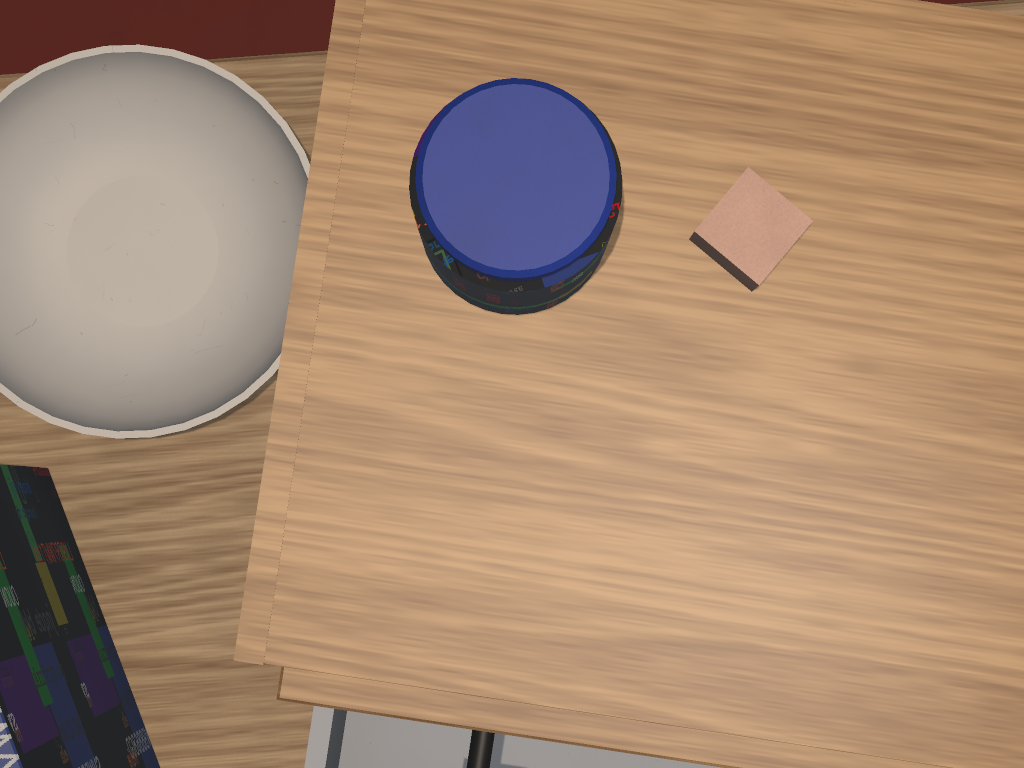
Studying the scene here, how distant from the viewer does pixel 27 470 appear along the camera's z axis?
114.0 centimetres

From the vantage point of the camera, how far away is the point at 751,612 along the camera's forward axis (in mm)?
882

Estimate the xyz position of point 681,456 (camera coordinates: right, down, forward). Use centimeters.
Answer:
(5.4, 2.3, 88.5)

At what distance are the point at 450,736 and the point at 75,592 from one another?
171 mm

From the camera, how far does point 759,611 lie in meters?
0.883

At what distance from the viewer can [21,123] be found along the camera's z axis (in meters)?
1.175

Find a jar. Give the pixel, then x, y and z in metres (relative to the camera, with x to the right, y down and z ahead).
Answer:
[515,195], at (0.001, -0.052, 0.766)

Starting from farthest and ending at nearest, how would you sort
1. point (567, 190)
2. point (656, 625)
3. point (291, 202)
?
point (291, 202) → point (656, 625) → point (567, 190)

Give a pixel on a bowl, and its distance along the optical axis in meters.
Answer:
(142, 240), 1.196 meters

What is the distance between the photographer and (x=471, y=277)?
78.4 centimetres

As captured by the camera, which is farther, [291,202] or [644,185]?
[291,202]

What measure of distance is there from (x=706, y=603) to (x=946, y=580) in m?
0.077

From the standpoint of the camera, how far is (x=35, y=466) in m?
1.196

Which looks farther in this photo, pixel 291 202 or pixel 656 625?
pixel 291 202

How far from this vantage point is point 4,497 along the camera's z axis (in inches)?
41.90

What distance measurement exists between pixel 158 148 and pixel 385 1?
32.7 centimetres

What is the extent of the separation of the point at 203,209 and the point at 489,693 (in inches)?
15.06

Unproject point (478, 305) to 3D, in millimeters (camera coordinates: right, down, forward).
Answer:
(-11, -25, 872)

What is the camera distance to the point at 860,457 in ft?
2.903
